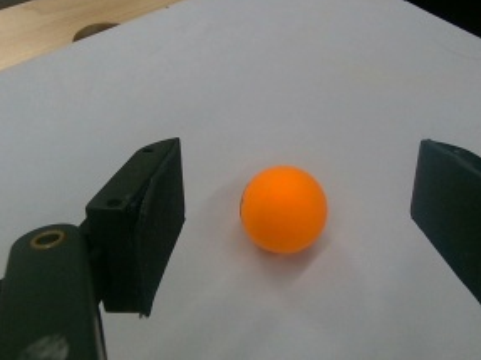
Planning a pinch grasp on the orange ball at (284, 208): how wide is it? Report lengths in centimeters. Answer: about 3.8 cm
